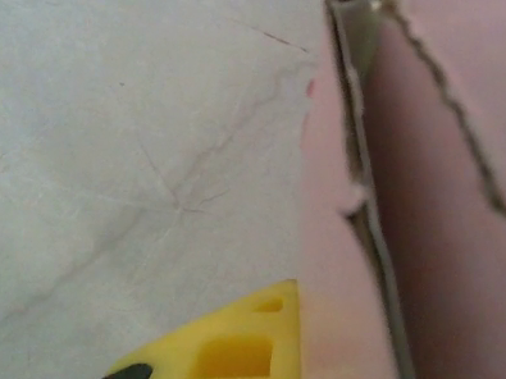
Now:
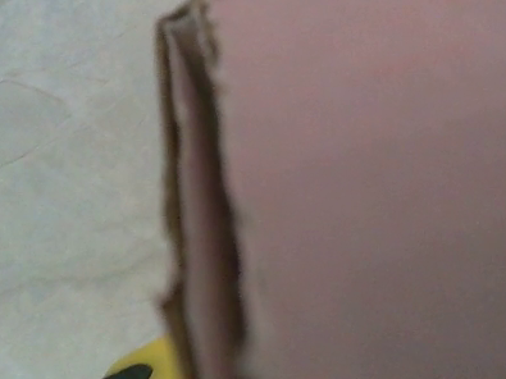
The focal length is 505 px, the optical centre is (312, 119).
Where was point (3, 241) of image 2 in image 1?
out of view
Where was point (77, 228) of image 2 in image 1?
out of view
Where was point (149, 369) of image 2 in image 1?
on the gripper
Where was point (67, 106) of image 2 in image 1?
out of view
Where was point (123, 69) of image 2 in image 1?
out of view
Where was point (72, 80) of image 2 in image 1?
out of view
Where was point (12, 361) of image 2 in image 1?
out of view
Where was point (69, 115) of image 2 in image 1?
out of view
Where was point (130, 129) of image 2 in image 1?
out of view
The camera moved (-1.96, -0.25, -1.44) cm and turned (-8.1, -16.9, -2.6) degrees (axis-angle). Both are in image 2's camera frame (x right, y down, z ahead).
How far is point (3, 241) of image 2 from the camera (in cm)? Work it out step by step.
In image 1: out of view, so can't triangulate
Depth by eye ≈ 17.5 cm
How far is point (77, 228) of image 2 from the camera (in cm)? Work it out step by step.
In image 1: out of view, so can't triangulate
Depth by eye ≈ 17.4 cm
